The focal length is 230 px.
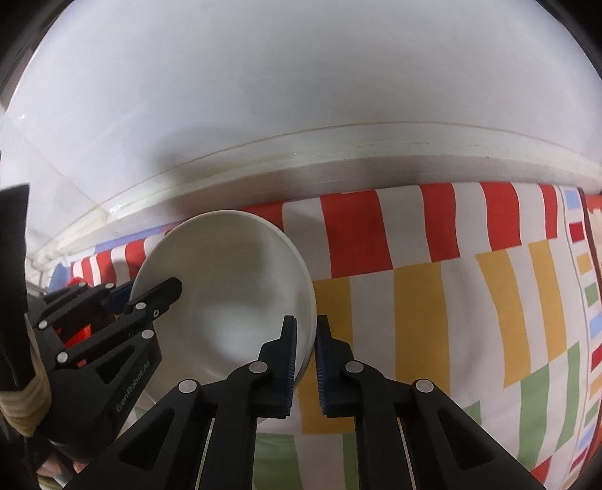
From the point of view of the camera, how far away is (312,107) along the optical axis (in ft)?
0.41

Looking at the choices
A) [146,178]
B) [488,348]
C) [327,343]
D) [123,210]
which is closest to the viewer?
[327,343]

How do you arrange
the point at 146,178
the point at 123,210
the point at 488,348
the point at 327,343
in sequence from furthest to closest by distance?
1. the point at 123,210
2. the point at 146,178
3. the point at 488,348
4. the point at 327,343

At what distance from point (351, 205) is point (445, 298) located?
9.4cm

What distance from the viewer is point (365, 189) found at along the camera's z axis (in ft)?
0.55

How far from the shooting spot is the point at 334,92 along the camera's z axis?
11.4 cm

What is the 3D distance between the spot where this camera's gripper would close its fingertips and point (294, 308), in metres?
0.01

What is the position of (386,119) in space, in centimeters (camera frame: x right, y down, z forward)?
(5.6, -9.5, 13.0)

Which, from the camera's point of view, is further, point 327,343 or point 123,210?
point 123,210

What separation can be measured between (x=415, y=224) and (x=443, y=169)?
5.1cm

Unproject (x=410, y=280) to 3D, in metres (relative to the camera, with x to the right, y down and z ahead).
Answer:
(0.073, 0.015, 0.149)

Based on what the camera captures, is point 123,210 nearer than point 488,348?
No

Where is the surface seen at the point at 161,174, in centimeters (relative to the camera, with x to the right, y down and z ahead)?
(-12.3, -7.3, 16.3)

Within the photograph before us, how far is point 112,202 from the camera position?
18.1 cm

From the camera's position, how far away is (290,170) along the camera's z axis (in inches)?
6.22

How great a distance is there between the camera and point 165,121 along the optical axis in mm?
117

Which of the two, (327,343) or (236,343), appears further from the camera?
(236,343)

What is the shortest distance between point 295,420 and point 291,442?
0.059ft

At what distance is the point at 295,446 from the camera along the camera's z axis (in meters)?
0.12

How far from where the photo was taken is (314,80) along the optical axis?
0.11m

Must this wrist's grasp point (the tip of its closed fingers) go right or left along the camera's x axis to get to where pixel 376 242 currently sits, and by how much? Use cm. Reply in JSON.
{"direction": "right", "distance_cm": 5.0}

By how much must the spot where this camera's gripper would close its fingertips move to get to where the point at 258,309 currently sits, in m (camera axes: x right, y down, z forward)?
(-0.032, -0.004, 0.019)

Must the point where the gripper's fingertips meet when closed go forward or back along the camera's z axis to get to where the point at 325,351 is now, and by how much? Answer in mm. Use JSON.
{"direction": "back", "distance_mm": 41}

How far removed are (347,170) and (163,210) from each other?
6.52 inches

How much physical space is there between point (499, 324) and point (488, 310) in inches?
0.62

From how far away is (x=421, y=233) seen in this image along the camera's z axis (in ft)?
0.50

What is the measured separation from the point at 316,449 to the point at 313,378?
53 millimetres
